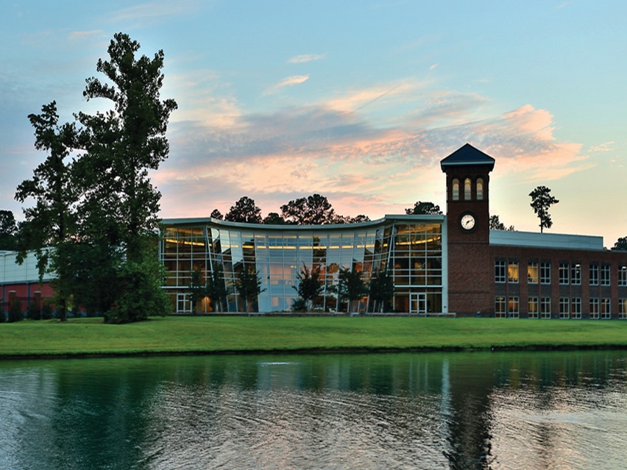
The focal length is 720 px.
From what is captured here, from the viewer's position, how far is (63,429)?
17057mm

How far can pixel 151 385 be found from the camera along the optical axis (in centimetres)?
2525

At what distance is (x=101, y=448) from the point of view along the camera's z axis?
49.4 feet

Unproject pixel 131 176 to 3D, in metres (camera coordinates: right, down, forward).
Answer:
(-14.03, -4.53, 55.04)

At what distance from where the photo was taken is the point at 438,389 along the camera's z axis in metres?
24.6

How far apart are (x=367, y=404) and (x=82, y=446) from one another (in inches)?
348

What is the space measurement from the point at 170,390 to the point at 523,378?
14028mm

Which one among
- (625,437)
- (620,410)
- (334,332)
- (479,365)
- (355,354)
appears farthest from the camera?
(334,332)

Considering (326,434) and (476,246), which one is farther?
(476,246)

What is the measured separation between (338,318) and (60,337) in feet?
83.4

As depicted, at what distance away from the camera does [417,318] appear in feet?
201

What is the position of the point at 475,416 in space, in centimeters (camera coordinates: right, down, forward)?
(429, 483, 1903)

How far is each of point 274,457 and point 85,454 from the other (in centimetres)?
385

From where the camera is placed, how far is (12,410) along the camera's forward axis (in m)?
19.7

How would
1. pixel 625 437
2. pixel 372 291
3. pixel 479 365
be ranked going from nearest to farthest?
pixel 625 437 < pixel 479 365 < pixel 372 291

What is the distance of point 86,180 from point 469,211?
41840mm

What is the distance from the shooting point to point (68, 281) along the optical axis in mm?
53934

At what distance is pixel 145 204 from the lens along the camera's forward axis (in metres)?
53.8

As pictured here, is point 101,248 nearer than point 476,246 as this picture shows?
Yes

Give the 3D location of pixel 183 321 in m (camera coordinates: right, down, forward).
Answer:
(-9.59, 6.36, 52.81)

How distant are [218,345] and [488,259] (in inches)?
1709

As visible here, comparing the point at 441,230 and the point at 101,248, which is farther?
the point at 441,230

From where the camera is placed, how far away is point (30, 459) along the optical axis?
1410cm
